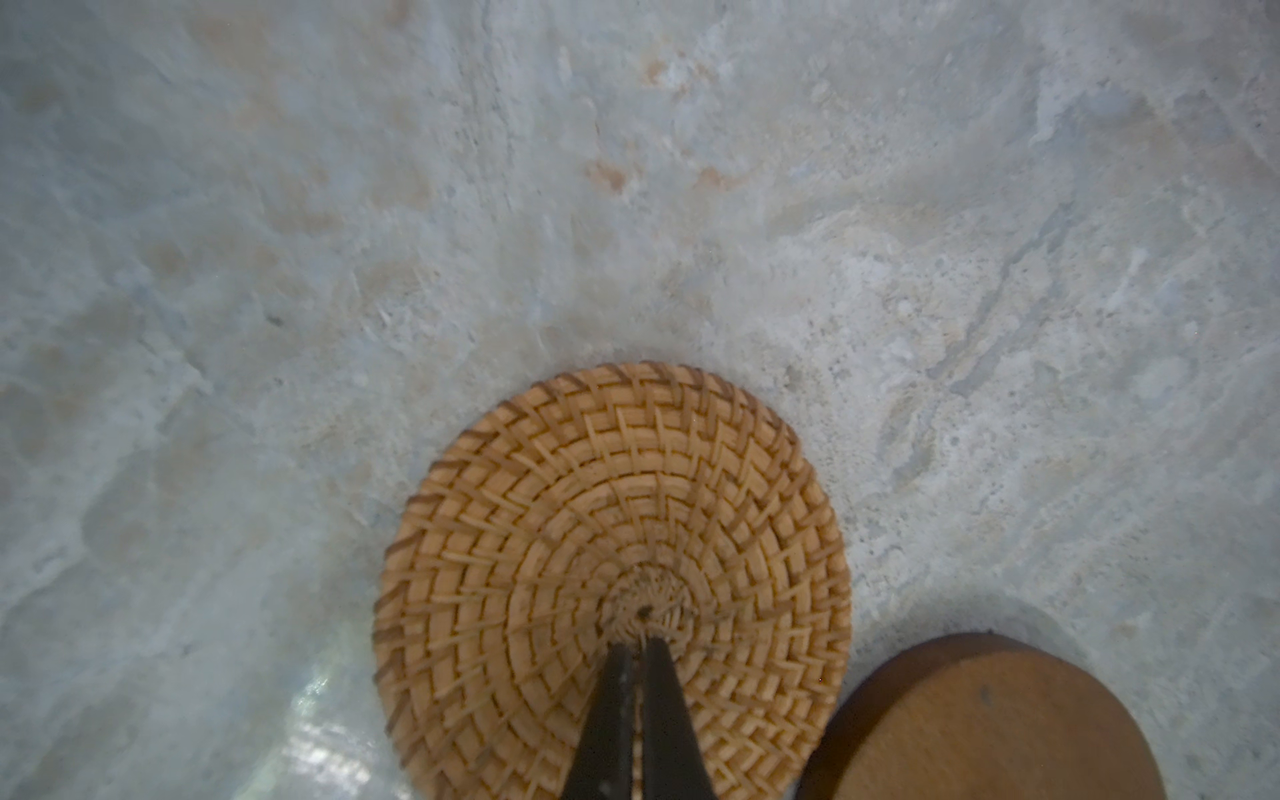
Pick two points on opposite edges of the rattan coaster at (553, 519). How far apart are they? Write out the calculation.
Physical span ≈ 10.2 cm
Edges: (381, 581), (849, 581)
Span in the image = 849 − 381 = 468 px
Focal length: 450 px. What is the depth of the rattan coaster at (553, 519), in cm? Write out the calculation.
Distance = focal length × physical span / span in the image = 450 × 10.2 / 468 = 9.8 cm
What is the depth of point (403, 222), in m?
0.093
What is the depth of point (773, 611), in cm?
10.2
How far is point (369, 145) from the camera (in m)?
0.092
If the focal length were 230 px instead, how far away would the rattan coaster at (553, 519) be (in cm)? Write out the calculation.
Distance = focal length × physical span / span in the image = 230 × 10.2 / 468 = 5.0 cm
